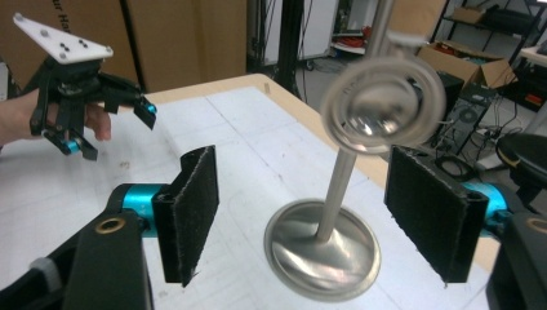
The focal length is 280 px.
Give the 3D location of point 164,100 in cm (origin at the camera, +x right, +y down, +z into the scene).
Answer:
(-25.5, -12.8, 65.6)

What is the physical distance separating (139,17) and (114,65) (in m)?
0.347

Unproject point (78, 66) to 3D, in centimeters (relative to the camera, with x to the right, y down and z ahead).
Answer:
(-23.8, -10.7, 33.9)

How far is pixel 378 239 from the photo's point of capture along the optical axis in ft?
1.213

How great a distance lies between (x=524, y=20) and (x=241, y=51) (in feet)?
7.502

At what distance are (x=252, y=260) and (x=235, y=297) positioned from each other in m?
0.047

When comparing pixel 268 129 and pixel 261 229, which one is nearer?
pixel 261 229

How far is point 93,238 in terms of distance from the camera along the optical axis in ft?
0.193

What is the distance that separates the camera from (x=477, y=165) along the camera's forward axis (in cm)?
147.0

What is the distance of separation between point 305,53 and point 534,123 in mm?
1673

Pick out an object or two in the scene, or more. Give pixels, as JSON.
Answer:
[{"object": "bowl", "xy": [383, 102]}]

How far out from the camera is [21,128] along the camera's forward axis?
35.2 cm

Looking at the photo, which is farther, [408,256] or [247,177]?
[247,177]

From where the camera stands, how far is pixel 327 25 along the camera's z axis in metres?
2.492

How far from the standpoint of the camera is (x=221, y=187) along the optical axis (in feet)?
1.398

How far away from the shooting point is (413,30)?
6.48 inches

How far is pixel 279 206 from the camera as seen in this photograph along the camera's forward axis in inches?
15.88

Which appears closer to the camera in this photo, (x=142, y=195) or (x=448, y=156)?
(x=142, y=195)
